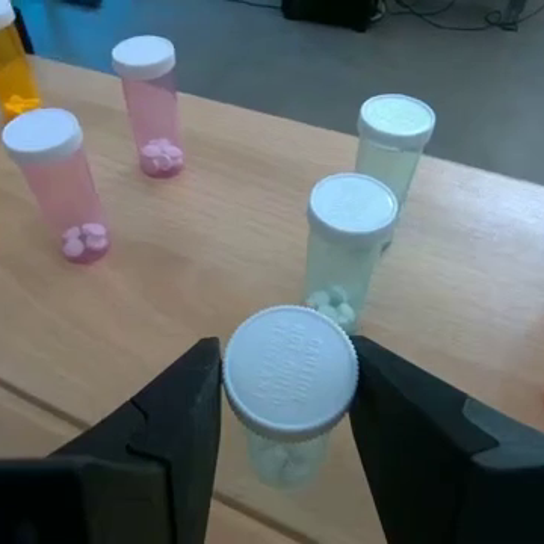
> If this photo were mirrored by mistake, on which side of the pink medicine bottle seen at [145, 59] would the white cap seen at [289, 372] appear, right or left?
Left.
> If the photo were rotated 180 degrees, which side of the pink medicine bottle seen at [145, 59] would the white cap seen at [289, 372] be on, right or left?
Left.
